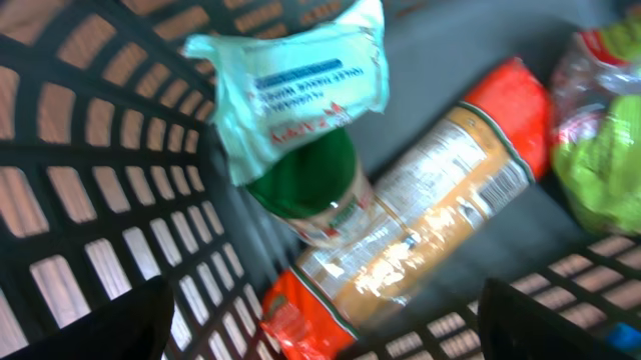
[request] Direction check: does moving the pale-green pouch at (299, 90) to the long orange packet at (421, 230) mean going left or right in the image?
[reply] right
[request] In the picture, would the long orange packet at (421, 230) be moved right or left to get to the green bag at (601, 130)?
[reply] right
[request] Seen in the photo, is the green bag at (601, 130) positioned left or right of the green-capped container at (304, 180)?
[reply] right
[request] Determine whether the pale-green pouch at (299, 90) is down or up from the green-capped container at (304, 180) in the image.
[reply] up
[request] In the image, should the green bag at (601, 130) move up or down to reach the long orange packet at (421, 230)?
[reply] down
